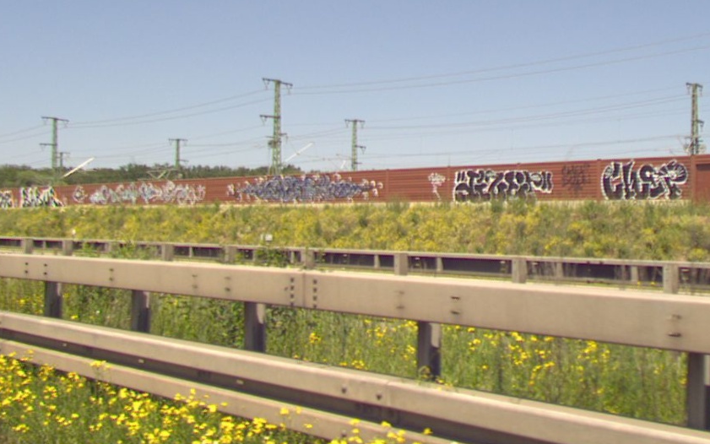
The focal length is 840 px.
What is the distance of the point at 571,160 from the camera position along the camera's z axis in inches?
1663

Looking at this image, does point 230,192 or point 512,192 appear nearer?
point 512,192

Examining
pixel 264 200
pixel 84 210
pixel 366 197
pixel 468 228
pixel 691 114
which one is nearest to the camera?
pixel 468 228

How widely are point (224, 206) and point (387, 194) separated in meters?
17.2

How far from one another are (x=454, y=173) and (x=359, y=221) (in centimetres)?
613

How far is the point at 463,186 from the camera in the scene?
47619mm

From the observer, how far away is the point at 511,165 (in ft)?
148

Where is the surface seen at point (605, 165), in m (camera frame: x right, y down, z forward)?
(12.50, -2.72, 40.88)

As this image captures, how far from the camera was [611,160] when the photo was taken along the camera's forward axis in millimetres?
40627

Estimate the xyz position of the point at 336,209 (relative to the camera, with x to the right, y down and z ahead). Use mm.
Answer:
(-1066, -771, 53028)

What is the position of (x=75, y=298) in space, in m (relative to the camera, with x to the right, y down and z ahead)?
(-2.72, 0.72, 8.62)

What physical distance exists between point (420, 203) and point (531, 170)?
8.09 metres

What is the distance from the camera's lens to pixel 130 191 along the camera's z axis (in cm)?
7499

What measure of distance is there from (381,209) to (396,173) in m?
2.40

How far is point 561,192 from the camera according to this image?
4280 centimetres

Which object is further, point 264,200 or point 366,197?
point 264,200

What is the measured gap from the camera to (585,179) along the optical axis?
137ft

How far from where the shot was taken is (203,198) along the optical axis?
66.8 metres

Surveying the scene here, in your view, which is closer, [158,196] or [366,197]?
[366,197]

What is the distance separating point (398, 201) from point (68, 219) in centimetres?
3990

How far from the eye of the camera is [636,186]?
39.7 m

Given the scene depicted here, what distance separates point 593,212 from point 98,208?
5306 cm

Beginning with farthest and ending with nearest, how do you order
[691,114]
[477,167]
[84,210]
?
1. [84,210]
2. [691,114]
3. [477,167]
